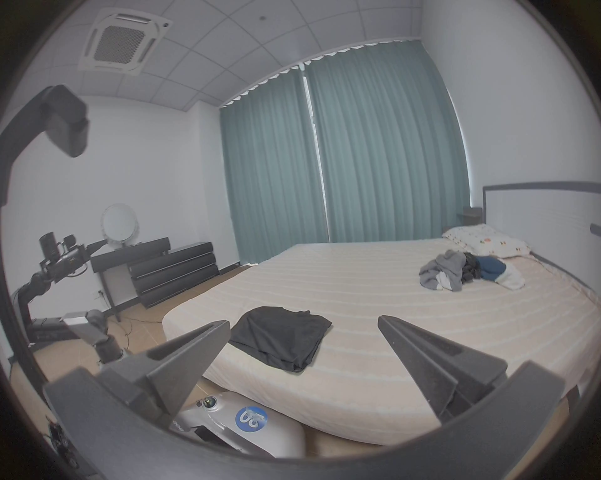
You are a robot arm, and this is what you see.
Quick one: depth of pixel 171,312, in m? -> Roughly 0.621 metres.
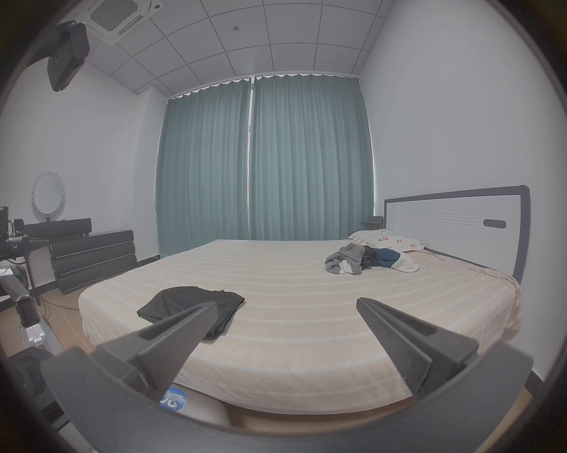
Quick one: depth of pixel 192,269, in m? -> Roughly 0.754 metres.
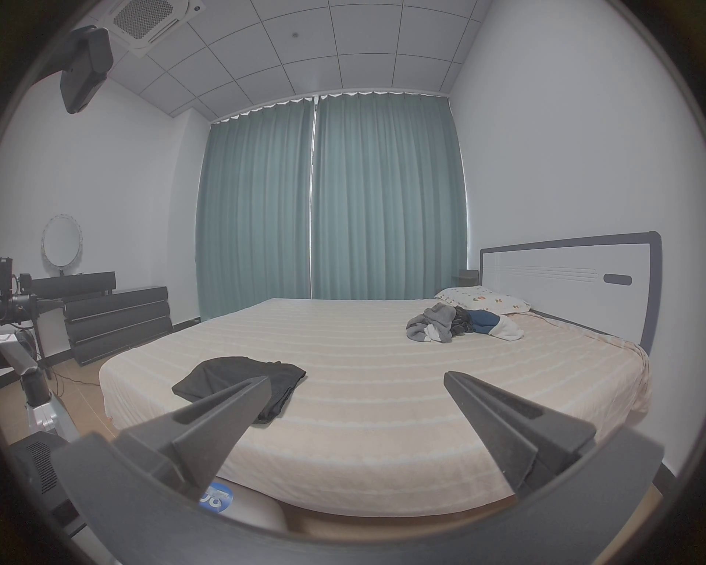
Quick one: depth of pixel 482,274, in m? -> Roughly 1.523 metres.
